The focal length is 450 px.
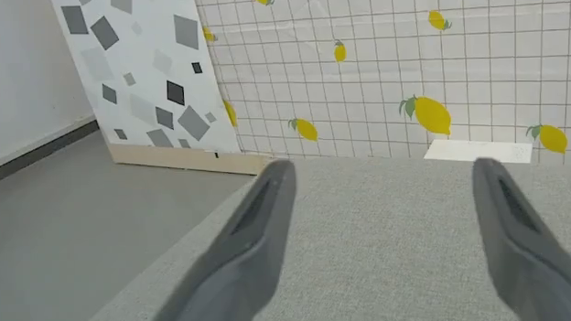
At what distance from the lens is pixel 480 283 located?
292 mm

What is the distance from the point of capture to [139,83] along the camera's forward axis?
1.396 m

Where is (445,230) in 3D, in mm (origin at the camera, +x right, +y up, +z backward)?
(130, -57, -352)

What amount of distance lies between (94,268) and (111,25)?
26.16 inches

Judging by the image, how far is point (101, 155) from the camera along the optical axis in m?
1.835

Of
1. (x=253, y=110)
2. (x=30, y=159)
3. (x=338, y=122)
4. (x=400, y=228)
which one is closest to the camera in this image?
(x=400, y=228)

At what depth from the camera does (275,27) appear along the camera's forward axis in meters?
1.060

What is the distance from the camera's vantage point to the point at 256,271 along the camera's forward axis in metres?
0.085

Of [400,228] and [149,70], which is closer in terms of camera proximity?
[400,228]

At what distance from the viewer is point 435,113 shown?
3.142ft

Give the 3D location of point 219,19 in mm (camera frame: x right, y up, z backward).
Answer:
(-162, 352, -1130)

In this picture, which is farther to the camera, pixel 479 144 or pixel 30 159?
pixel 30 159

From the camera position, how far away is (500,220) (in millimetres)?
81

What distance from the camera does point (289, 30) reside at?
41.03 inches

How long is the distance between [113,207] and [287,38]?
74.2 cm

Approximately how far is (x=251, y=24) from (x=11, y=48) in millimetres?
1128

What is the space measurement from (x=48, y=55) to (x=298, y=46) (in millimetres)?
1259

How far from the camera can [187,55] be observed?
124.1 centimetres

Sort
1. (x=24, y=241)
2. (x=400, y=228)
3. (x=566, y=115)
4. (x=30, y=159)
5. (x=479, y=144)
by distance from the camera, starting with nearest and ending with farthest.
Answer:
1. (x=400, y=228)
2. (x=566, y=115)
3. (x=479, y=144)
4. (x=24, y=241)
5. (x=30, y=159)

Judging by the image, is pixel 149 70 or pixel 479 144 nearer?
pixel 479 144

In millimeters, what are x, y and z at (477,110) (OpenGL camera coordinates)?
(409, 110, -902)

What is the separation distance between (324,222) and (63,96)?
71.71 inches

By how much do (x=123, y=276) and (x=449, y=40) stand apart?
880mm
